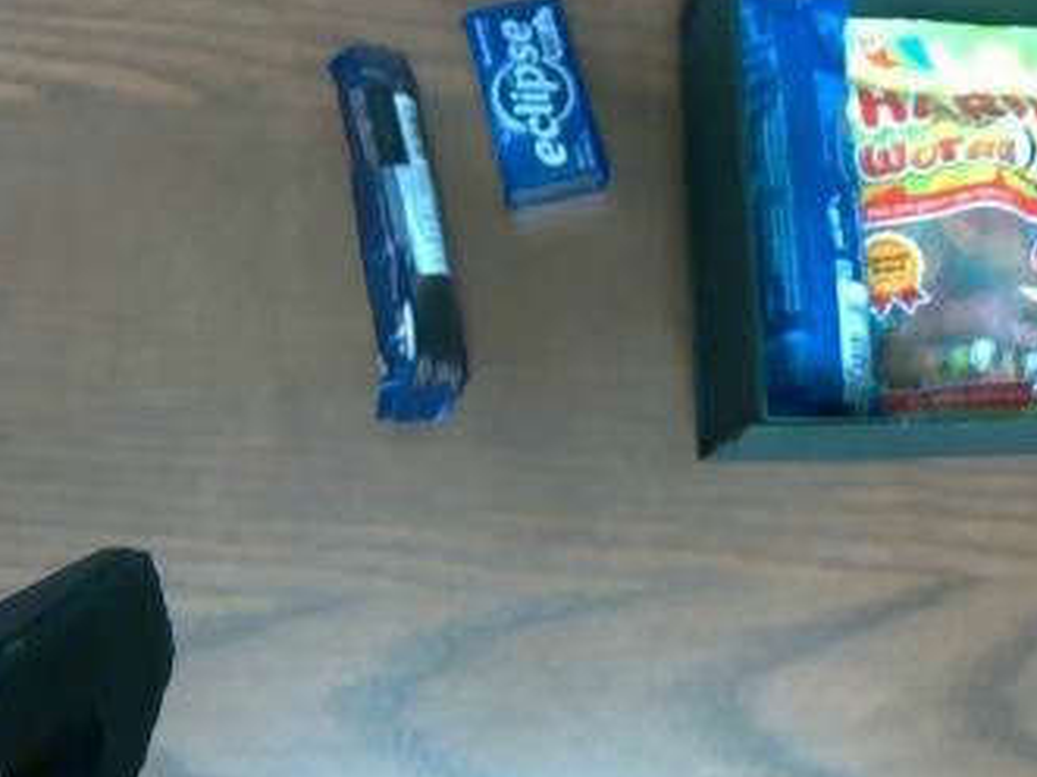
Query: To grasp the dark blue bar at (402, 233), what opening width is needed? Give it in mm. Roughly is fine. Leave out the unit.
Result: 28
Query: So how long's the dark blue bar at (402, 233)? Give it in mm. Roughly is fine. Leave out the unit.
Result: 141
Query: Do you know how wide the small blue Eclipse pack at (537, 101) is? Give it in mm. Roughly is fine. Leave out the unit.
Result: 37
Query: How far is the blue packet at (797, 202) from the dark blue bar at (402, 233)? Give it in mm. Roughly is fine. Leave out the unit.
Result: 137
